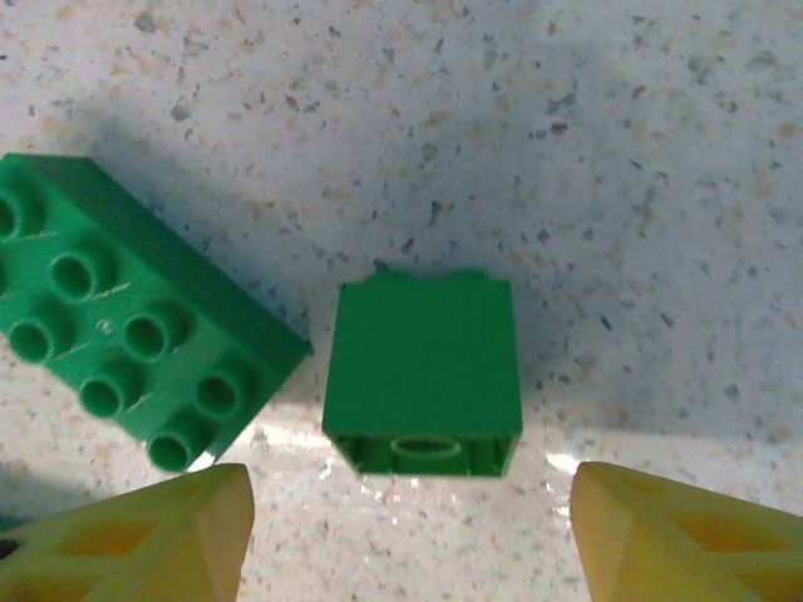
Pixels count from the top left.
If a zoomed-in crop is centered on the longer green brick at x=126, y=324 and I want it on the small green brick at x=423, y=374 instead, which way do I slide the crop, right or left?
Right

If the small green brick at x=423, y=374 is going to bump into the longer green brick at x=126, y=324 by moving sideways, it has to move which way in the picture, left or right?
Left

